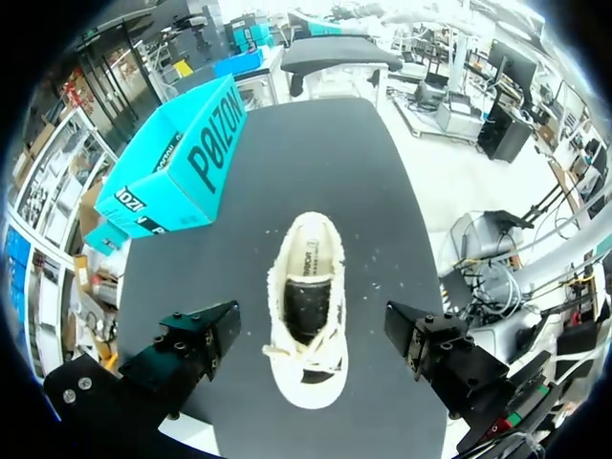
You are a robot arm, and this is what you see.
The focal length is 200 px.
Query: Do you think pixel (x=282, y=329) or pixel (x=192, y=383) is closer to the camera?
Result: pixel (x=192, y=383)
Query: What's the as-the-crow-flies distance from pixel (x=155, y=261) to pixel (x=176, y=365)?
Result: ~0.41 meters
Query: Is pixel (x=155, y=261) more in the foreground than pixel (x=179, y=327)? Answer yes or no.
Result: no
